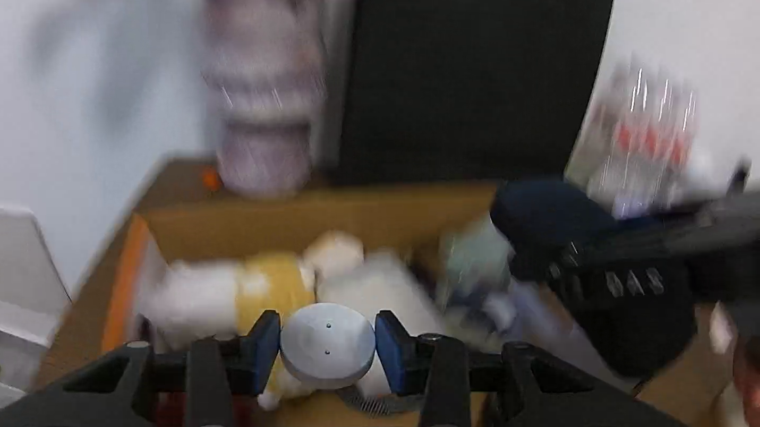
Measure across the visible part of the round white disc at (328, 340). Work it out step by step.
Physical span ≈ 3.2 cm
Opposite edges: (328, 302), (328, 390)
Apparent span = 390 − 302 = 88 px
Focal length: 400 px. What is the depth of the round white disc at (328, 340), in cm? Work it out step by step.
Depth = focal length × physical span / apparent span = 400 × 3.2 / 88 = 14.5 cm
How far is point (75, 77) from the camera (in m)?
0.45
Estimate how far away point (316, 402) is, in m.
0.24
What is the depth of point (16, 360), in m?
0.91
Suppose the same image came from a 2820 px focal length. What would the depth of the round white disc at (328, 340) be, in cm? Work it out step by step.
Depth = focal length × physical span / apparent span = 2820 × 3.2 / 88 = 102.5 cm
